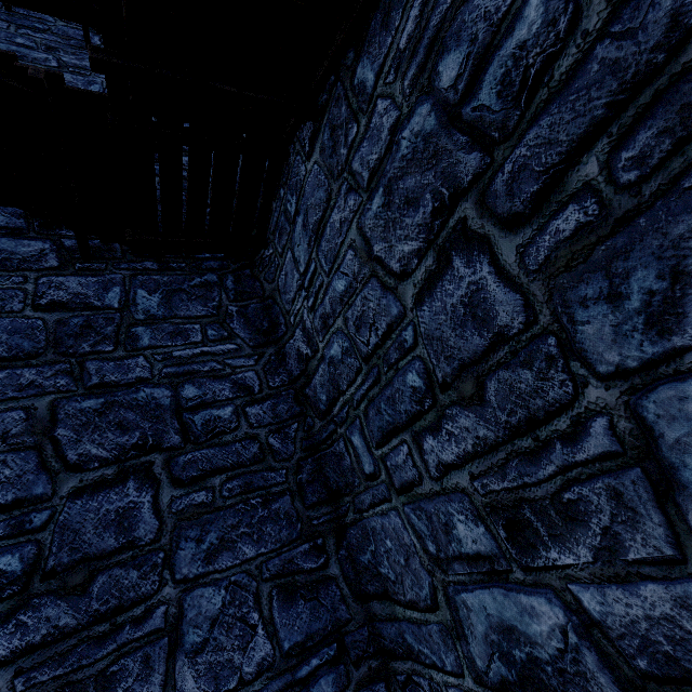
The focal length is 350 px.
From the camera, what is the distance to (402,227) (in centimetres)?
247

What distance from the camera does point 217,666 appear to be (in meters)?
2.87

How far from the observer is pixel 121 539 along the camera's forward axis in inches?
122

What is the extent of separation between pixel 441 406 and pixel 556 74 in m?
1.82

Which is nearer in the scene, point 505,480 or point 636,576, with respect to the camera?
point 636,576

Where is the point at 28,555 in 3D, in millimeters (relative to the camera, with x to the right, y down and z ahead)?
(-2590, 1708, 2824)

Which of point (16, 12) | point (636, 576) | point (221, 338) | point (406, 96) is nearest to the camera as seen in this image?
point (636, 576)

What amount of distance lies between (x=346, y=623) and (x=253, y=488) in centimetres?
156

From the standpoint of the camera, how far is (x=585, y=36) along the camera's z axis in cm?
140

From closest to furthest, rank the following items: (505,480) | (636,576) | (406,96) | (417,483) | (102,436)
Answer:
1. (636,576)
2. (505,480)
3. (406,96)
4. (417,483)
5. (102,436)

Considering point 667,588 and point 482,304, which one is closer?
point 667,588

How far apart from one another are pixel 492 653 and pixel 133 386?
3.98 meters

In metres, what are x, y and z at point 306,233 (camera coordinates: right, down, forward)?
(-0.44, -1.26, 3.85)

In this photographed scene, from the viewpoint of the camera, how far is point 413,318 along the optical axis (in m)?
2.49

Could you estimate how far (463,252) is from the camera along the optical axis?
6.71 feet

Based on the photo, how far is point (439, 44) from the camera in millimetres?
2018

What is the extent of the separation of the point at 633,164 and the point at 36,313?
5.27 metres

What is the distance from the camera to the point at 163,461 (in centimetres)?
355

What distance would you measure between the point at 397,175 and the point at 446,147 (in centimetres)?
46

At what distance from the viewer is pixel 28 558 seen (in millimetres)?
2814

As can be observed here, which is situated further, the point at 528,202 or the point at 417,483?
the point at 417,483

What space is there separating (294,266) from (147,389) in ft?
7.21

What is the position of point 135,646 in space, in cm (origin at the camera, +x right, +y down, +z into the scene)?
(-168, 239, 276)
